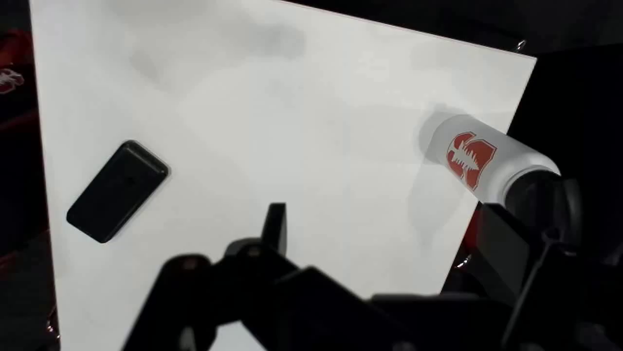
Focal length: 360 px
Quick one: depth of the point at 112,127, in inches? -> 22.8
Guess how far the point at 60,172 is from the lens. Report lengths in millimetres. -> 606
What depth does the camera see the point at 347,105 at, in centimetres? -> 57.8
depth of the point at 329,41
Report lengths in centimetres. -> 53.8
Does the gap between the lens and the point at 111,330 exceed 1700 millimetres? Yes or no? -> No.
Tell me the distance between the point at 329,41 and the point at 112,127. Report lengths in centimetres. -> 37.2
